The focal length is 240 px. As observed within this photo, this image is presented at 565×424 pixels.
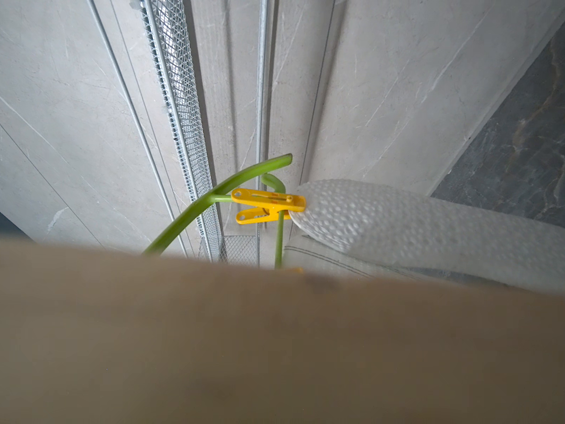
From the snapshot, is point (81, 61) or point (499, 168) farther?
point (81, 61)

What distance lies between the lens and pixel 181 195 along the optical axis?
48.5 centimetres

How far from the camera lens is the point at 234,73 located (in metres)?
0.317

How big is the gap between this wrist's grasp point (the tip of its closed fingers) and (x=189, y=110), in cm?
31.6

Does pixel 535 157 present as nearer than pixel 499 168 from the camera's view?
Yes

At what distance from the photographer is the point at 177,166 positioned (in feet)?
1.413

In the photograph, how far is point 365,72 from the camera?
0.307 m

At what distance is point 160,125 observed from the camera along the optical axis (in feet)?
1.221

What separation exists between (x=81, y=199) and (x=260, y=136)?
43.5 centimetres

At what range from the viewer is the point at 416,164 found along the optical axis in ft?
1.283

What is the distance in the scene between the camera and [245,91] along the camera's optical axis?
334mm

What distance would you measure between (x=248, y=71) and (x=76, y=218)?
0.534 m

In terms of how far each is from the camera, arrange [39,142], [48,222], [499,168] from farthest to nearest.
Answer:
[48,222]
[39,142]
[499,168]

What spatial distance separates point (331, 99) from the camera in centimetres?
33.4

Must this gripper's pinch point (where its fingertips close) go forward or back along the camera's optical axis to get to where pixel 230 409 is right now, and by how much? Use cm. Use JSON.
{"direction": "back", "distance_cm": 5.5}

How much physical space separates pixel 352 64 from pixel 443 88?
4.86 inches

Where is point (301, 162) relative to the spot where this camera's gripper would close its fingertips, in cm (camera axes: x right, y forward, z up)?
(3.3, 31.7, 13.1)

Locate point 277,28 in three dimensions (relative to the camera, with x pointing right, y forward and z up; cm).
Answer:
(-0.6, 28.0, 20.2)

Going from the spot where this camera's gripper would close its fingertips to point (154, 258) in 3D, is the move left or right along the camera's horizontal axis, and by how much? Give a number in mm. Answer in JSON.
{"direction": "left", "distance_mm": 32}

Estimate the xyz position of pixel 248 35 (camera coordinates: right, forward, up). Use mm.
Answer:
(-41, 285, 198)

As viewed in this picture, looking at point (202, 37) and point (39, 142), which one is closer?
point (202, 37)

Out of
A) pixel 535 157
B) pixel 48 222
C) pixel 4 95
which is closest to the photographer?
pixel 535 157

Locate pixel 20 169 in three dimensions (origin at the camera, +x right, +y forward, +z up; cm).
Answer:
(-50.6, 45.0, 7.7)

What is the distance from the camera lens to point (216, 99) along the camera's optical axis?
34.3 cm

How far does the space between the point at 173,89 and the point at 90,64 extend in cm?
12.2

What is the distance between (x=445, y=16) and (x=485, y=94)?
4.37 inches

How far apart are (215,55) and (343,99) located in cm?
17.7
